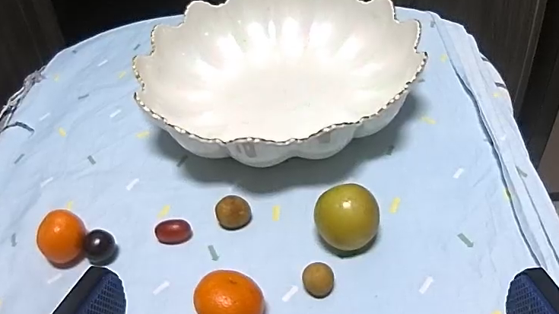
width of the green apple more than 2 centimeters? -> yes
Hey, in this wrist-cam shot, is the white scalloped bowl at column 277, row 71 down or up from the red cherry tomato at column 173, row 231? -> up
The dark plum at column 98, row 245 needs to end up where the red cherry tomato at column 173, row 231 is; how far left/right, up/down and forward/back should it go by the camera's axes? Use centimetres. Positive means right and down and forward. -> 5.7, -1.1, 2.0
